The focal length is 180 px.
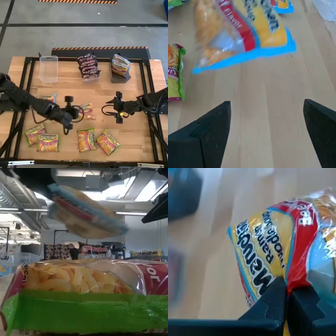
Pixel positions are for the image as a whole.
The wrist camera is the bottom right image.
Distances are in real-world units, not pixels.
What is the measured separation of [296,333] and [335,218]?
0.07 m

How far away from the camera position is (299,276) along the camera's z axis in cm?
8.8

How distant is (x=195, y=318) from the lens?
31.7cm

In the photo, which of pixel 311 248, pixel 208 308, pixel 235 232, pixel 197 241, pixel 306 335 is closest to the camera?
pixel 306 335

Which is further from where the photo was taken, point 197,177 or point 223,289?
point 197,177

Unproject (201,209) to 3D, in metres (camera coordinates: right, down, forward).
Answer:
(-0.117, -0.100, 0.432)

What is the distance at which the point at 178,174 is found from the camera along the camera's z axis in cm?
39.4

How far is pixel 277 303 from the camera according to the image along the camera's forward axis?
0.07 meters

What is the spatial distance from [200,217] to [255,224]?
32.2 centimetres

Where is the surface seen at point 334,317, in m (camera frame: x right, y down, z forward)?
(0.028, 0.022, 0.058)

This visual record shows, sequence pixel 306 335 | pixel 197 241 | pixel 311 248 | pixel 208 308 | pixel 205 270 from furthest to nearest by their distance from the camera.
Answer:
1. pixel 197 241
2. pixel 205 270
3. pixel 208 308
4. pixel 311 248
5. pixel 306 335

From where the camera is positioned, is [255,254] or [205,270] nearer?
[255,254]

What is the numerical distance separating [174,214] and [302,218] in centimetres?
41.4

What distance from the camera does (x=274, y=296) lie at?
7.6 cm

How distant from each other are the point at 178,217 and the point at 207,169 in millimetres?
155

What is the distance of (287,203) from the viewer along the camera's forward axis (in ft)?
0.40

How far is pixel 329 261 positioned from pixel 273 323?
6.7 centimetres

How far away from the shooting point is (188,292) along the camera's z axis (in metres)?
0.35

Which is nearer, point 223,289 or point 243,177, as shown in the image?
point 223,289

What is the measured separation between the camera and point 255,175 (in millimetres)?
393

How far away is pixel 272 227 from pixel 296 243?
0.95 inches

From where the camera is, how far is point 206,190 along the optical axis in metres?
0.45

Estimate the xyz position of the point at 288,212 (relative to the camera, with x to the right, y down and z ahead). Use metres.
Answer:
(0.024, -0.026, 0.116)
